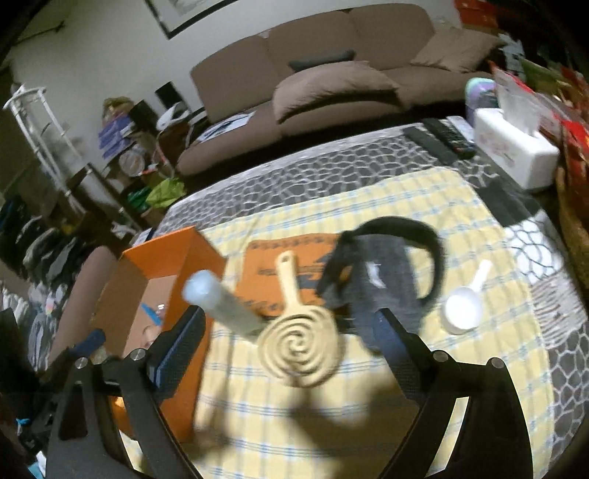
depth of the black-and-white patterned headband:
black-and-white patterned headband not found
estimated depth of the spiral trivet:
0.20m
